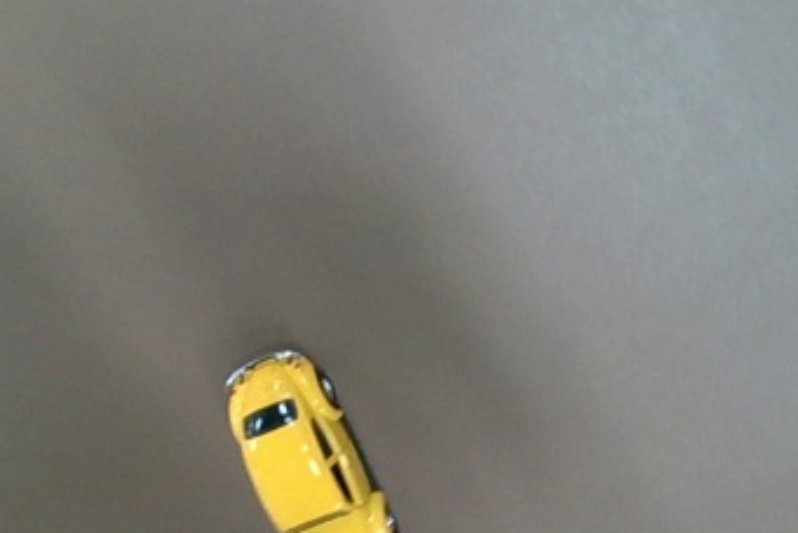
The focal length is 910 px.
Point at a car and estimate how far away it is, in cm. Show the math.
Location: (318, 491)
Endpoints: (256, 491), (357, 443)
Size in pixels = √((357 − 256)² + (491 − 443)²) = 112 px
Real size ≈ 4.9 cm
Distance = focal length × real size ÷ size in pixels = 910 × 4.9 ÷ 112 = 39.8 cm
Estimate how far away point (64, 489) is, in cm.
44.2
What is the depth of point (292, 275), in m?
0.405
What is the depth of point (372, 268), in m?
0.399
